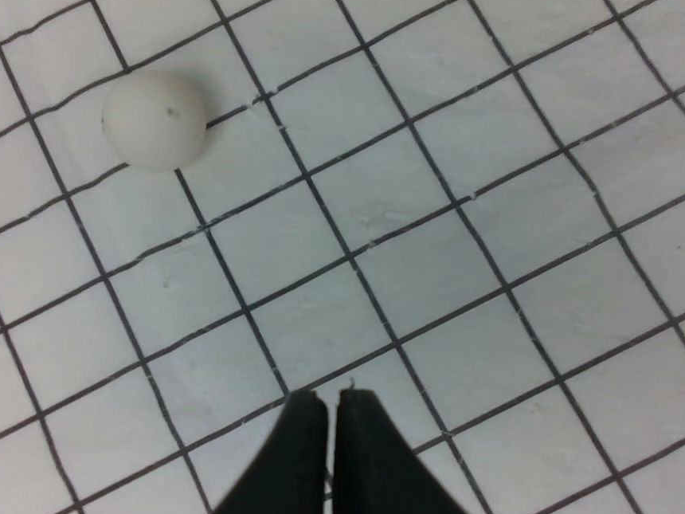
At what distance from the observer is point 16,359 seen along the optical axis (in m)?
0.287

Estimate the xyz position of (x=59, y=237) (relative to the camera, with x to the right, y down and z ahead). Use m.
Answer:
(-0.118, -0.008, 0.296)

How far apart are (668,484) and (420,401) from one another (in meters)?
0.092

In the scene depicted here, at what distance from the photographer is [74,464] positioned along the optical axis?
0.278 meters

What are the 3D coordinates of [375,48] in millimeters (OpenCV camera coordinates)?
(14, -87, 302)

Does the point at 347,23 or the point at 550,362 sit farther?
the point at 347,23

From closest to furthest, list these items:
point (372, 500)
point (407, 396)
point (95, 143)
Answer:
point (372, 500) → point (407, 396) → point (95, 143)

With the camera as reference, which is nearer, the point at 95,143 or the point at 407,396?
the point at 407,396

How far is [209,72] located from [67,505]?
18.5cm

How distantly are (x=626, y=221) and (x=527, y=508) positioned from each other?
0.374ft

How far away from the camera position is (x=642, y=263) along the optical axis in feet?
0.911

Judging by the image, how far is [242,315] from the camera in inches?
11.18

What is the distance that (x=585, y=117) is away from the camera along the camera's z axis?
0.951 feet

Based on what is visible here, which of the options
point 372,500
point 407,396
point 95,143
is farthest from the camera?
point 95,143

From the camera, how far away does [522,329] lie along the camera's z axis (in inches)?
10.86

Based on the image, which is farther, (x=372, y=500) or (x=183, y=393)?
(x=183, y=393)

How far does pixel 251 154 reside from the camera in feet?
0.974

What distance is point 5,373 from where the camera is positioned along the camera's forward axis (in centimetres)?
28.7

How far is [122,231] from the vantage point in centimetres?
29.4

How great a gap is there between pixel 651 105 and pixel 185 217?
0.625ft

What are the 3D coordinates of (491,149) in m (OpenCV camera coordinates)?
(0.059, -0.043, 0.290)

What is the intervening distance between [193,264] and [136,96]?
6.9 centimetres

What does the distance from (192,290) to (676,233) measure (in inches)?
7.41
